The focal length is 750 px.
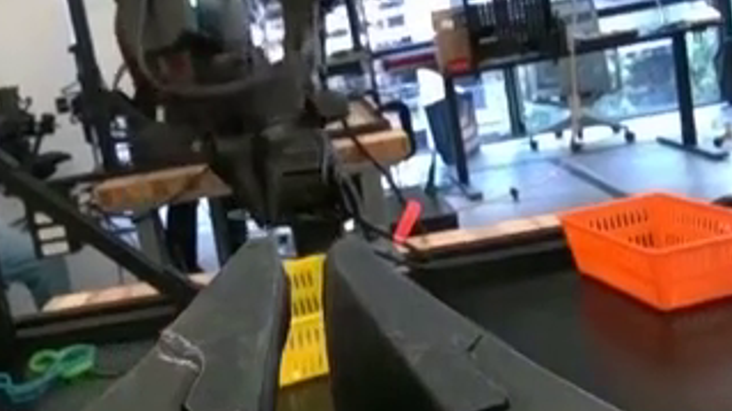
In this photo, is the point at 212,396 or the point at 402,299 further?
the point at 402,299

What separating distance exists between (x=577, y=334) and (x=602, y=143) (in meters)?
3.836

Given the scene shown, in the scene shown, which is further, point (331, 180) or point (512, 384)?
point (331, 180)

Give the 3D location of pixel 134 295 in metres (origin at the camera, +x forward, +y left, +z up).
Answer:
(0.864, 0.275, -0.107)

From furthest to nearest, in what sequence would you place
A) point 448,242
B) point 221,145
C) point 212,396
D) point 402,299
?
1. point 448,242
2. point 221,145
3. point 402,299
4. point 212,396

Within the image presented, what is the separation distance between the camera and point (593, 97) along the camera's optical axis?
13.114 ft

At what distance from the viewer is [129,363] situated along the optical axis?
70.7cm

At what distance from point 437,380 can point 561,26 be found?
146.35 inches

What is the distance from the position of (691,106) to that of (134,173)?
2.955 m

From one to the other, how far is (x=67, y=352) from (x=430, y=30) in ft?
11.114

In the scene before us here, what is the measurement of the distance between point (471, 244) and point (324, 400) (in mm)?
312

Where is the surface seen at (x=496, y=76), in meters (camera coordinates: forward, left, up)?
(3.936, -0.652, 0.663)

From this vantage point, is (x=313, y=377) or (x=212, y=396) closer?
(x=212, y=396)

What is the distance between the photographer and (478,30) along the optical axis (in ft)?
11.678

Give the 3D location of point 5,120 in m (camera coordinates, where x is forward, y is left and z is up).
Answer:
(1.982, 1.022, 0.239)

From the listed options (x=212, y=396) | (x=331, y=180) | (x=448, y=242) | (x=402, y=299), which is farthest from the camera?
(x=448, y=242)

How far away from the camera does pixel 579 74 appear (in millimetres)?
3916

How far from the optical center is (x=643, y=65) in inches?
156.89

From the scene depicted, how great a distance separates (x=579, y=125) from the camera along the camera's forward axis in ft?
12.998

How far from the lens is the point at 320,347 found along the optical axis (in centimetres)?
63.2

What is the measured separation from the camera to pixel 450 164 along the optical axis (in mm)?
3752

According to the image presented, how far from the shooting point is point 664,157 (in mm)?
3952

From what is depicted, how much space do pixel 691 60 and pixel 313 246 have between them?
373.3 cm
